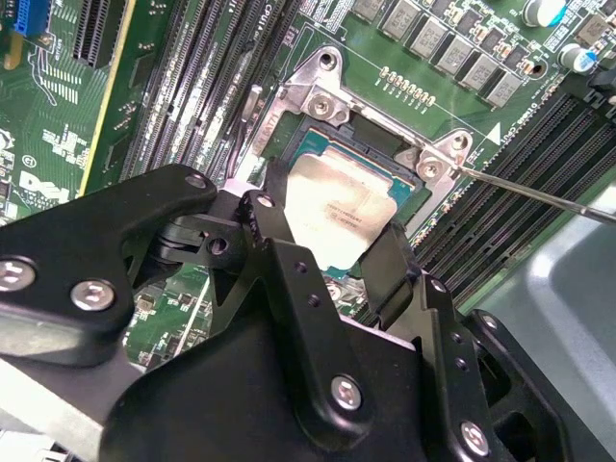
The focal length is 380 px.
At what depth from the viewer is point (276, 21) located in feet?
0.391

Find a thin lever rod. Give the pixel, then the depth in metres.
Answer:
(537,194), 0.108 metres

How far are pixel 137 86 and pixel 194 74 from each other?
0.79 inches

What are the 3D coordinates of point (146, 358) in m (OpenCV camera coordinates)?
(-0.090, 0.073, 0.213)

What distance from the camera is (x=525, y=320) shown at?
16.0 cm

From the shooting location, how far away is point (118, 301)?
6.2 cm

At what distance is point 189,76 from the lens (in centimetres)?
12.8

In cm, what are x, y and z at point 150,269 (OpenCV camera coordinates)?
(-3.9, 1.0, 9.6)

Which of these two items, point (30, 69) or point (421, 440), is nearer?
point (421, 440)

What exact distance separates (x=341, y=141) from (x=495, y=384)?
89 mm

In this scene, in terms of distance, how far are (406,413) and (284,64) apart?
0.108 metres

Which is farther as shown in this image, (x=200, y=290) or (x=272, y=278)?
(x=200, y=290)

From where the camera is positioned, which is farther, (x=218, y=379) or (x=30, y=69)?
(x=30, y=69)

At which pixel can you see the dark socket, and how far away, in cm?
(322,96), 12.8 cm

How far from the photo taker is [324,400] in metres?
0.058

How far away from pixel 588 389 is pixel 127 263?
15.0 cm

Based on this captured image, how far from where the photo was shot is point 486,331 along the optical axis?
0.108 metres

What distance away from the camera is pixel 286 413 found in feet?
0.201

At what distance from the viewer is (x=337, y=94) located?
0.423 ft
